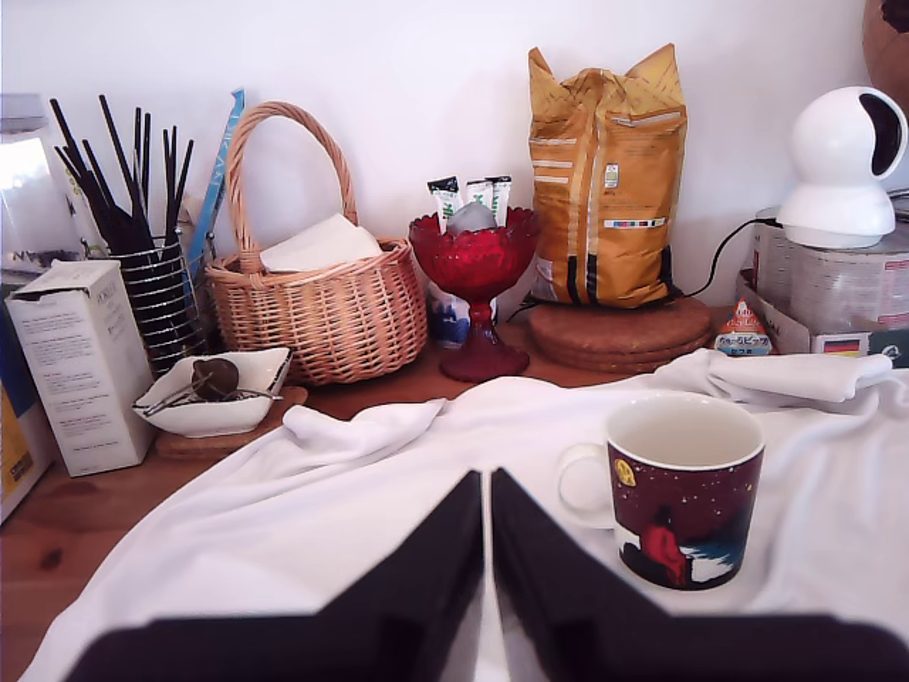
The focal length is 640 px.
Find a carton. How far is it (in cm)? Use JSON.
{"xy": [81, 361], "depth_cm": 48.5}
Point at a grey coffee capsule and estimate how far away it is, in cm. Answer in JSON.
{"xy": [469, 218], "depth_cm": 60.0}
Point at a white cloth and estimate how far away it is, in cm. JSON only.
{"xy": [355, 485], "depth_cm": 45.0}
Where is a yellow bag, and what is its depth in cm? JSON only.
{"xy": [607, 178], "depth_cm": 61.6}
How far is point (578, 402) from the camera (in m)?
0.52
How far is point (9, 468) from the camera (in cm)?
47.1
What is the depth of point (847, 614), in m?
0.31
